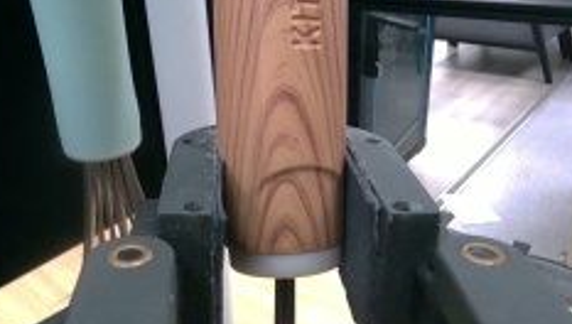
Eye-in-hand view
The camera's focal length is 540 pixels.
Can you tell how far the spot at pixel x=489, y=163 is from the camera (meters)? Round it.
About 2.26 meters from the camera.
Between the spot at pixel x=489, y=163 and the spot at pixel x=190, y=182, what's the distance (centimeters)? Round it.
It comes to 233 centimeters.
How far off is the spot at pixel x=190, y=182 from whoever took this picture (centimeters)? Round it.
Approximately 8 centimeters.
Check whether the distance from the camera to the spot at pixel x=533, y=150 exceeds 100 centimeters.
yes
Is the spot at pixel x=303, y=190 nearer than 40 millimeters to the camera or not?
no
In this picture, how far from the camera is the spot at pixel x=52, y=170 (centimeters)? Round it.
It's roughly 130 centimeters from the lens.
